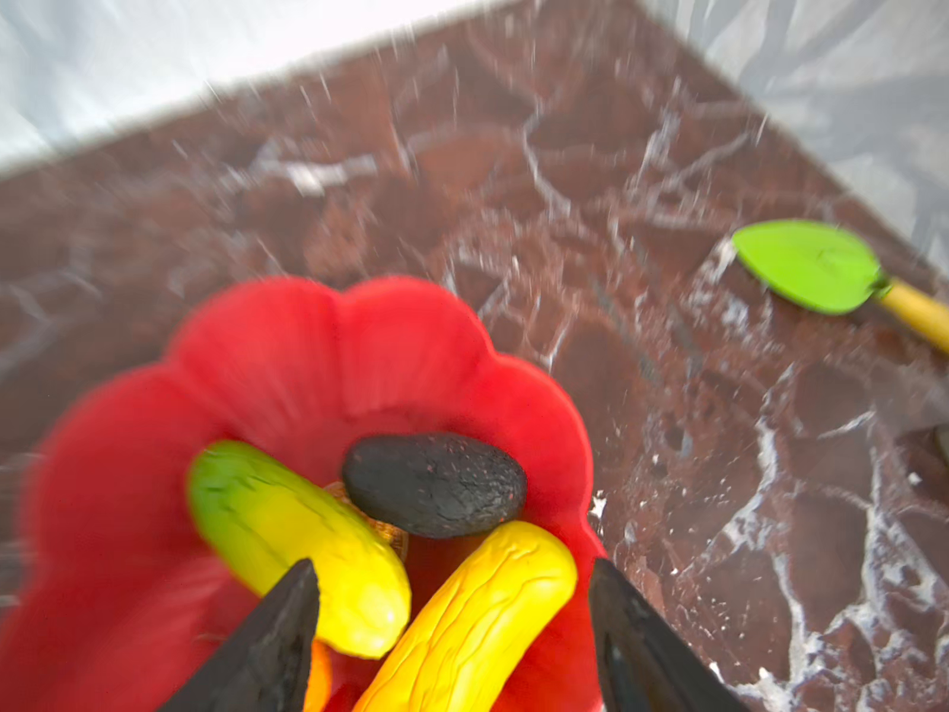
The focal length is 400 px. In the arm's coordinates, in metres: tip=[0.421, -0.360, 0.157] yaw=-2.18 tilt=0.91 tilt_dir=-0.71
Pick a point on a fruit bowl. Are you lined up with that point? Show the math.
Fruit bowl: at (299, 366)
Going straight down, the gripper lands at: (417, 569)
Error right in the image ≈ -0.071 m
Error up in the image ≈ 0.097 m
Image right, in the arm's axes = (cos(yaw), sin(yaw)) = (cos(-2.18), sin(-2.18)) = (-0.572, -0.820)
Image up, in the arm's axes = (-sin(yaw), cos(yaw)) = (0.820, -0.572)
Move = error right · image right + error up · image up = -0.071 · (-0.572, -0.820) + 0.097 · (0.820, -0.572) = (0.120, 0.003) m
Goal = tip + move = (0.421, -0.360) + (0.120, 0.003) = (0.541, -0.357) m
Distance to move = √(0.120² + 0.003²) = 0.120 m
Lined up (within 0.02 m)? 0.120 ≥ 0.02, so no
